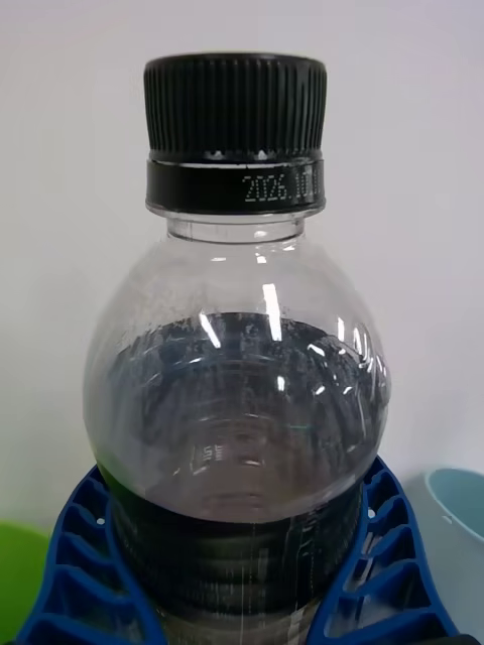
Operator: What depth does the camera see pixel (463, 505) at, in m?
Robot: Approx. 0.482 m
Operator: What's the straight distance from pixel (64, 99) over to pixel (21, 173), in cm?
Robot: Approx. 4.5 cm
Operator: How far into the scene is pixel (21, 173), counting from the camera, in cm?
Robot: Approx. 20.5 cm
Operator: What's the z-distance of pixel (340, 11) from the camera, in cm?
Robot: Approx. 26.3 cm
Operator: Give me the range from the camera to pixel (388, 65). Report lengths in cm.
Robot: Approx. 29.0 cm
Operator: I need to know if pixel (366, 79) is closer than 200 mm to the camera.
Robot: No
